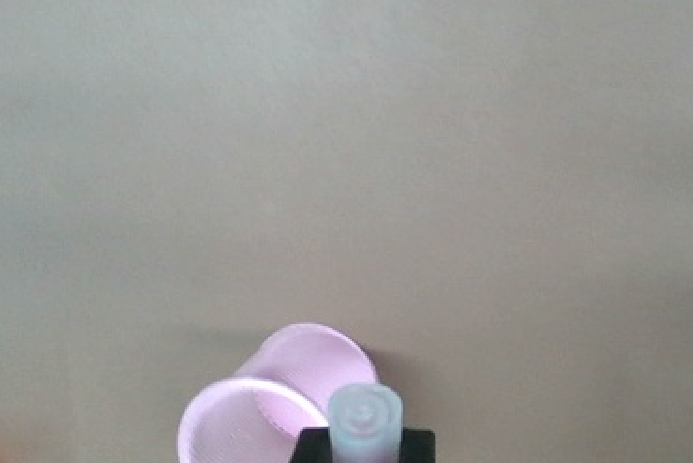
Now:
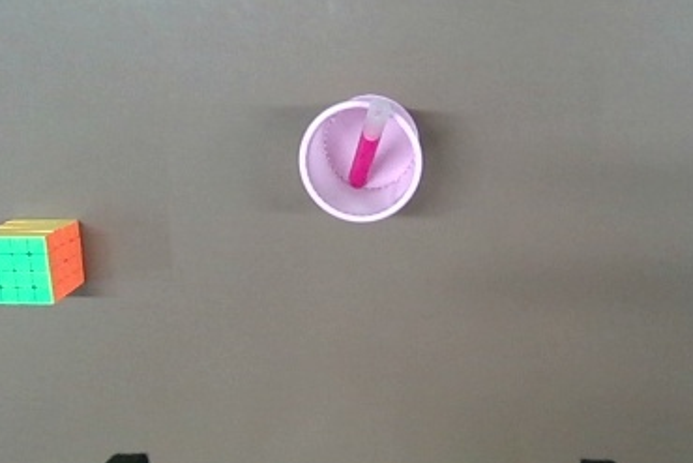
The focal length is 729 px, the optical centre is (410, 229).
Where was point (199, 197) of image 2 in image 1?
[106, 427]
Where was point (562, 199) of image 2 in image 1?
out of view
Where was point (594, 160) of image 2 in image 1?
[619, 436]
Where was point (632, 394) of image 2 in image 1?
out of view
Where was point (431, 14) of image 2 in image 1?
[398, 227]
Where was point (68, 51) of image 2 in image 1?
out of view
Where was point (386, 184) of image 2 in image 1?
hidden
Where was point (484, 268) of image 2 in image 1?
out of view
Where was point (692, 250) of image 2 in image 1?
out of view
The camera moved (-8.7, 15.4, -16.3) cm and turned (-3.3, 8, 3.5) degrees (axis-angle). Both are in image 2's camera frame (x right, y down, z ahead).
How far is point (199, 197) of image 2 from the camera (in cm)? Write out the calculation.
In image 1: (106, 427)
Lens distortion: small
Corrected for the turn = (106, 427) rotated by (3.3, -8, -3.5) degrees = (-3, 417)
Disparity in y = 417 − 197 = 220 px
Pixels from centre = 417 − 229 = 188 px
Depth = (focal length × move down − pixels from centre × move ahead) / disparity = (729 × 15.4 − 188 × (-16.3)) / 220 = (11226.6 − (-3064.4)) / 220 = 14291 / 220 = 65.0 cm
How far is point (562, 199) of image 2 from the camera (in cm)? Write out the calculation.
In image 1: out of view, so can't triangulate
Depth by eye ≈ 63.3 cm
